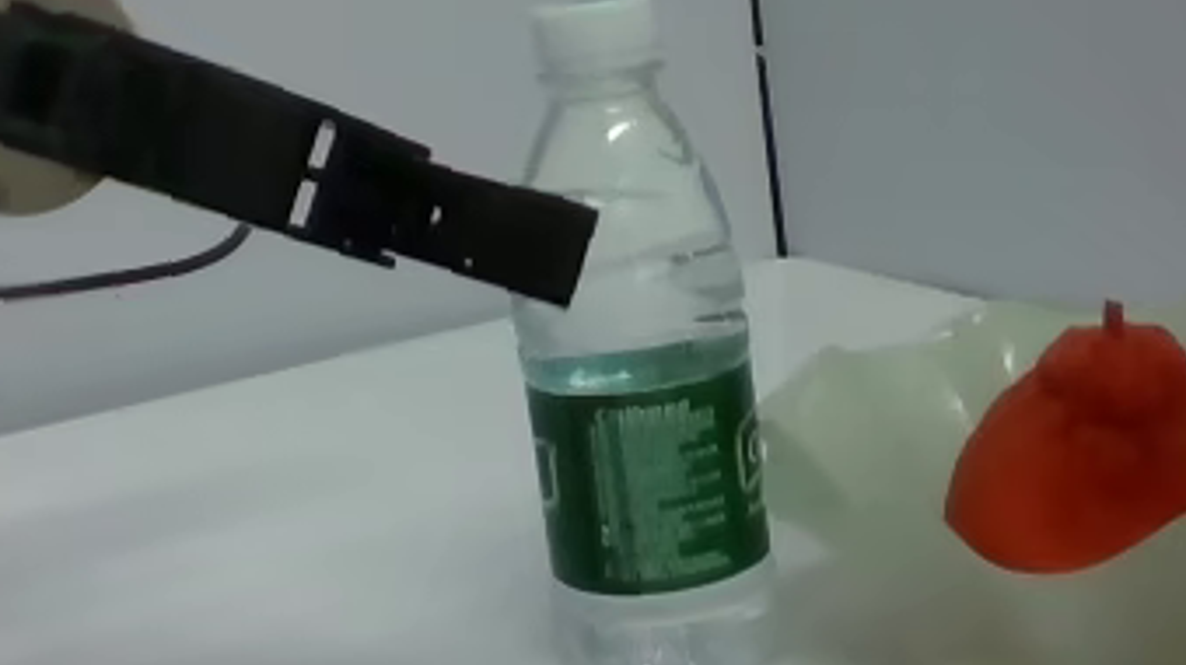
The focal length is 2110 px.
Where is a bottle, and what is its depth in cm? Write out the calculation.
Pixel: (638, 376)
Edges: (522, 356), (745, 331)
Span in the image = sqrt((745 - 522)**2 + (356 - 331)**2) = 224 px
Physical span ~ 5.7 cm
Depth = focal length * physical span / span in the image = 2110 * 5.7 / 224 = 53.7 cm
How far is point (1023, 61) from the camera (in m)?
0.862
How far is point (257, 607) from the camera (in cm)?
65.1
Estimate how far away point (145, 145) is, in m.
0.382
